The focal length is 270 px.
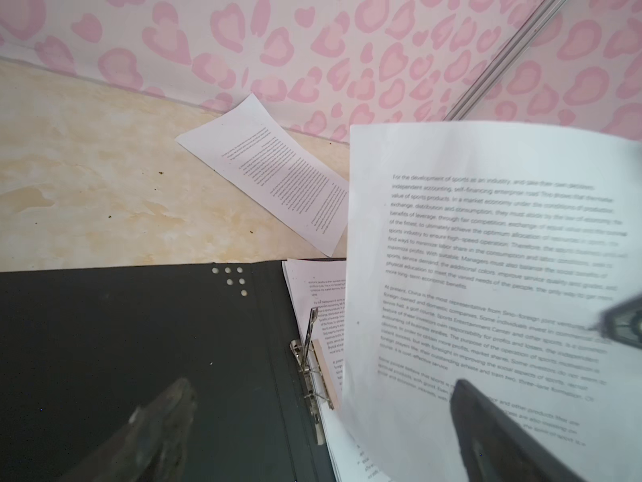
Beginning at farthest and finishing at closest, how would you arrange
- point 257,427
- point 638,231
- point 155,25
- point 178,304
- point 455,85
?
1. point 455,85
2. point 155,25
3. point 178,304
4. point 257,427
5. point 638,231

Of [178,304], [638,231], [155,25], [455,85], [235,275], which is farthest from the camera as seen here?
[455,85]

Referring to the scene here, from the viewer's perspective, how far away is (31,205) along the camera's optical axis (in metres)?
0.270

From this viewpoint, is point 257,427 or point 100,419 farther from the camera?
point 257,427

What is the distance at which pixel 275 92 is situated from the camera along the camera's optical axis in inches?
21.80

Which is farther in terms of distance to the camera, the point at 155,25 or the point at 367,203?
the point at 155,25

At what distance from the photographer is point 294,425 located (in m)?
0.272

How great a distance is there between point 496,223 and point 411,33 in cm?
55.0

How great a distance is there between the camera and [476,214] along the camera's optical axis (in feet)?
0.622

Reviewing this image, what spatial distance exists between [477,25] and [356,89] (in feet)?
0.981

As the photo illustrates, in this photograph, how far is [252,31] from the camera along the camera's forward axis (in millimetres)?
458

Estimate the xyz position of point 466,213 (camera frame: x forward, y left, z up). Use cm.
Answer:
(19.2, -10.3, 1.9)

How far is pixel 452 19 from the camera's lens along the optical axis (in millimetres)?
575

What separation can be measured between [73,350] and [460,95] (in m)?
0.926

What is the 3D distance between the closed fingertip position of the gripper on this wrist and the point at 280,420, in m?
0.212

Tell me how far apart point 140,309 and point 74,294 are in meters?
0.054

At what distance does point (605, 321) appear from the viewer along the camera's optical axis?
0.552ft

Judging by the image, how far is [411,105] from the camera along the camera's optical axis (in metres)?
0.714

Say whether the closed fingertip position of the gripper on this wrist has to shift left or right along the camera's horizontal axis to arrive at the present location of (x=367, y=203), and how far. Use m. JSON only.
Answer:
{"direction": "right", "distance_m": 0.038}

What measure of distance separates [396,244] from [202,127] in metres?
0.403

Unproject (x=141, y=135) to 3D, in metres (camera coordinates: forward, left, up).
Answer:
(0.386, 0.257, 0.141)

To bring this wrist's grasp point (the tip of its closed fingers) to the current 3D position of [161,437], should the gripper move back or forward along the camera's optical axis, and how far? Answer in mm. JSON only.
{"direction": "back", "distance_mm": 17}

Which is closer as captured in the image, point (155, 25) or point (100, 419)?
point (100, 419)

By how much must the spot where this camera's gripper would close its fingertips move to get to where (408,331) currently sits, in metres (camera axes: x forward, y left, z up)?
(0.118, -0.069, -0.016)

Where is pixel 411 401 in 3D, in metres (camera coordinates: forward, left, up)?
(0.216, -0.073, -0.120)

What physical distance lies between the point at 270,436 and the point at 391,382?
12.9cm

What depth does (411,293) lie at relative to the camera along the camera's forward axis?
0.208m
